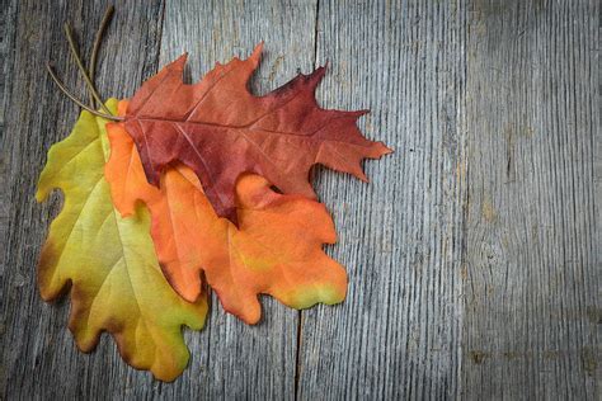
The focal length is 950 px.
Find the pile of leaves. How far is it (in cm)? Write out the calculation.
Pixel: (192, 206)
Endpoints: (45, 297), (362, 112)
Apparent size = √((362 - 45)² + (297 - 112)²) = 367 px
Physical size ≈ 17.1 cm
Distance = focal length · physical size / apparent size = 950 · 17.1 / 367 = 44.3 cm
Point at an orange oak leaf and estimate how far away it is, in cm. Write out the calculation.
Pixel: (243, 131)
Endpoints: (126, 116), (390, 151)
Apparent size = √((390 - 126)² + (151 - 116)²) = 266 px
Physical size ≈ 12.4 cm
Distance = focal length · physical size / apparent size = 950 · 12.4 / 266 = 44.3 cm
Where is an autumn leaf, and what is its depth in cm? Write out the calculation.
Pixel: (109, 262)
Endpoints: (59, 145), (160, 378)
Apparent size = √((160 - 59)² + (378 - 145)²) = 254 px
Physical size ≈ 12.1 cm
Distance = focal length · physical size / apparent size = 950 · 12.1 / 254 = 45.3 cm
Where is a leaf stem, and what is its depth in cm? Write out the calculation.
Pixel: (98, 46)
Endpoints: (90, 103), (109, 5)
Apparent size = √((109 - 90)² + (103 - 5)²) = 100 px
Physical size ≈ 5.0 cm
Distance = focal length · physical size / apparent size = 950 · 5.0 / 100 = 47.5 cm
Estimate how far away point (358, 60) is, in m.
0.462
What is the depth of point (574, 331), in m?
0.436
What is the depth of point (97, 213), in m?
0.448
